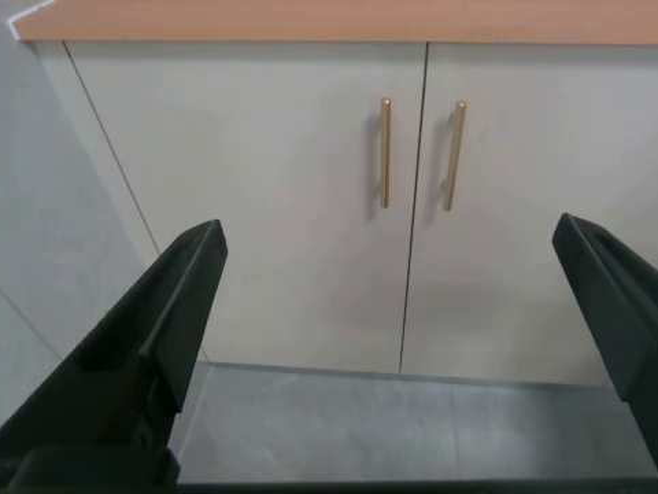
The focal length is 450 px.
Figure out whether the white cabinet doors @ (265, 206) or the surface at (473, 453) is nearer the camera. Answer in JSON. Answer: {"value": "white cabinet doors @ (265, 206)"}
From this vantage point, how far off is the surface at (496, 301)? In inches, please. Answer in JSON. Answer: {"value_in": 27.0}
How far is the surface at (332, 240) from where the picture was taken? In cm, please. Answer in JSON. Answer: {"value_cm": 64.0}
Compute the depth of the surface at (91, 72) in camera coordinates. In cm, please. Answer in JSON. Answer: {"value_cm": 51.2}
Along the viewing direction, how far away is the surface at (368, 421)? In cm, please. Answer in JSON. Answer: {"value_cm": 91.2}
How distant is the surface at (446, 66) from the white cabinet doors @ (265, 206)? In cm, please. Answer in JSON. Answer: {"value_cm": 29.6}
